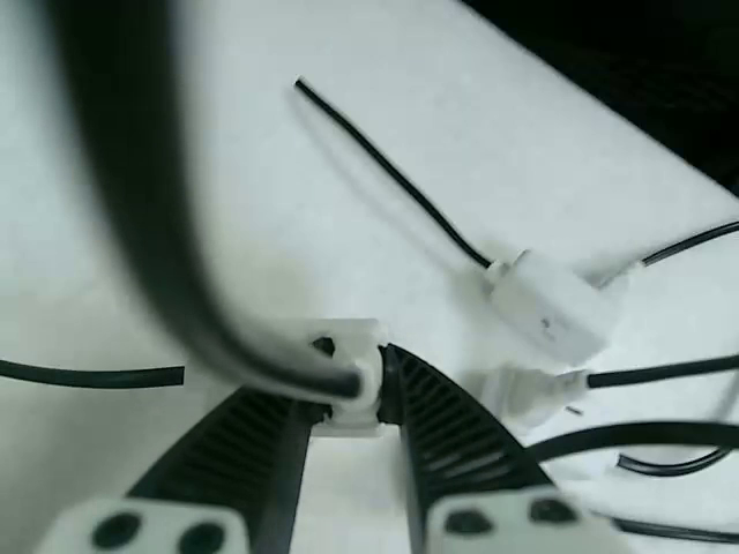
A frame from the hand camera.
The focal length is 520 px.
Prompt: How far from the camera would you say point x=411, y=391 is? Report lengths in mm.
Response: Roughly 110 millimetres.

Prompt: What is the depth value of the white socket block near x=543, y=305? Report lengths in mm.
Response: Roughly 214 millimetres.

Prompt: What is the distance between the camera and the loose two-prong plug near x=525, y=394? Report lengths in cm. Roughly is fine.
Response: Roughly 18 centimetres.

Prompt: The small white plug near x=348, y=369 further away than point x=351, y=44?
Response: No.

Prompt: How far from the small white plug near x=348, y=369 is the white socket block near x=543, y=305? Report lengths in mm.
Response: Roughly 125 millimetres.

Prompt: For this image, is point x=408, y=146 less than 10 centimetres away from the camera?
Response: No.

